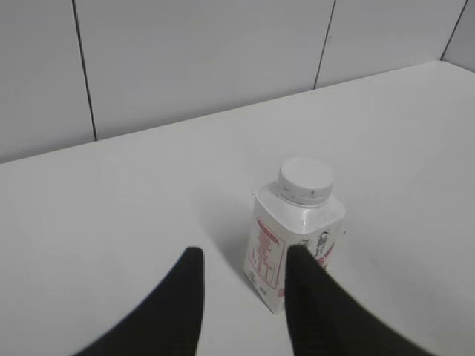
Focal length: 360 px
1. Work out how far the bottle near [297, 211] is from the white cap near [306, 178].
2.4 cm
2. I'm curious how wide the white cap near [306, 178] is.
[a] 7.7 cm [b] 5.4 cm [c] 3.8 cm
c
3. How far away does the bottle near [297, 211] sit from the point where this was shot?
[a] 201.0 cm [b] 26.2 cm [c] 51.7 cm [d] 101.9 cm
b
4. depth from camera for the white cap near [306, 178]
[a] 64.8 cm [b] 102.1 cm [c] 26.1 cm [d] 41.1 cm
c
